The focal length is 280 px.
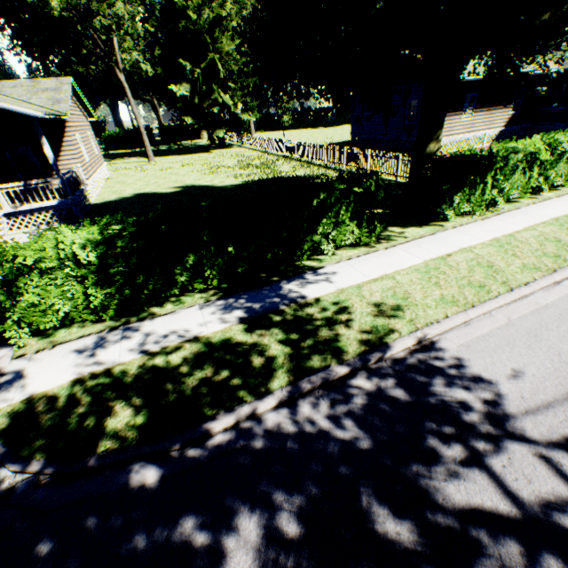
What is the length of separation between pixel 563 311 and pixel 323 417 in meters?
5.31

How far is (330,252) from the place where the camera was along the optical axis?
26.4ft

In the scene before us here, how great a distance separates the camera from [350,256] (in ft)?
26.7

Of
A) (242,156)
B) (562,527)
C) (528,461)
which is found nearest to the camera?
(562,527)

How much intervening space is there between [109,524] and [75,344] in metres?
3.80

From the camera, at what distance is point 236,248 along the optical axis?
7039 mm

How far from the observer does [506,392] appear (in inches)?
166

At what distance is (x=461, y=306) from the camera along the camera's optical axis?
5.82 metres

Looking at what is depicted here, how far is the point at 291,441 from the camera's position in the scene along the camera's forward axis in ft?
12.8

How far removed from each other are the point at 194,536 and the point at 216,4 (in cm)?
3849

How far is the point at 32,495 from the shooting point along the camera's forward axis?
140 inches

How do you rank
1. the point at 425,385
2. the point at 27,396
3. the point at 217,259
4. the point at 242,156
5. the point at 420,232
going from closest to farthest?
1. the point at 425,385
2. the point at 27,396
3. the point at 217,259
4. the point at 420,232
5. the point at 242,156

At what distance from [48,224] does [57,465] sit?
45.7ft

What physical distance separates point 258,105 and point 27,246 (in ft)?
27.1

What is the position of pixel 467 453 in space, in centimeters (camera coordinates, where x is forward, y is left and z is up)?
(356, -230, -213)

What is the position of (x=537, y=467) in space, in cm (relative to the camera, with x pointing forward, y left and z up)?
(337, -300, -217)

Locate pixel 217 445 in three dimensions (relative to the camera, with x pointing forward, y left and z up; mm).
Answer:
(3934, 916, -2243)

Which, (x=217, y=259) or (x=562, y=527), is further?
(x=217, y=259)

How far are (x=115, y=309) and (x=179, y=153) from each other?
35598 millimetres

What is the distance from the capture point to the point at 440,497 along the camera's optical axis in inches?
126

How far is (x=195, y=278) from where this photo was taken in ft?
23.4

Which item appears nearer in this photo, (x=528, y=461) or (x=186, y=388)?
(x=528, y=461)

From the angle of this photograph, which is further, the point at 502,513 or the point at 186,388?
the point at 186,388
